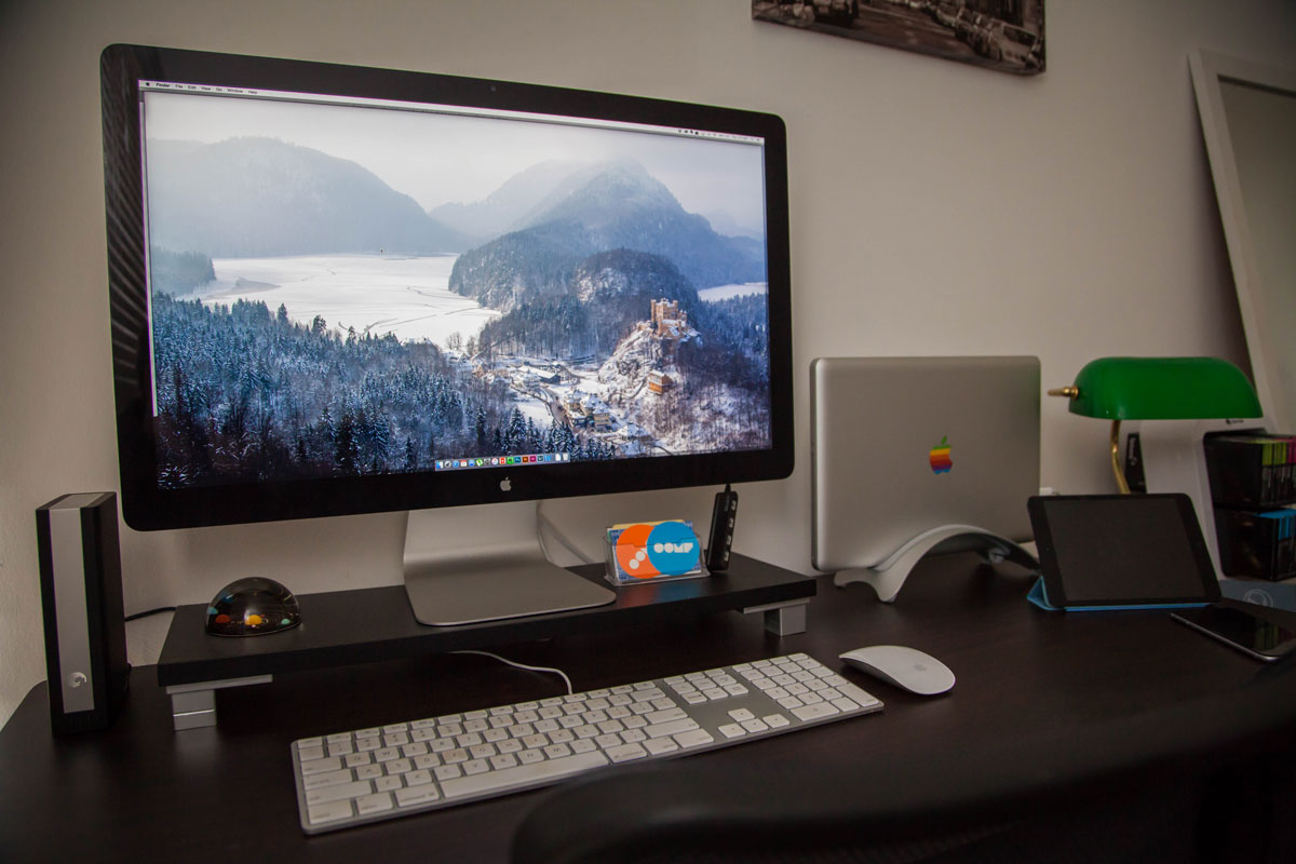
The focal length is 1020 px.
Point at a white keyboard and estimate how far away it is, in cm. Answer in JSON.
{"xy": [562, 738], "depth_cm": 74.9}
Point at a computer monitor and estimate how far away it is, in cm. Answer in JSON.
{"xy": [433, 299], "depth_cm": 92.3}
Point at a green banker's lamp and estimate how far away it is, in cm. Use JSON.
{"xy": [1160, 394], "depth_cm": 127.7}
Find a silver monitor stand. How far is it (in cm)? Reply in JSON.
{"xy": [487, 567], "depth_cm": 99.6}
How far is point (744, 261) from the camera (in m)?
1.069
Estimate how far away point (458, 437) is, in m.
0.930
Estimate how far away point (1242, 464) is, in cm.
148.2
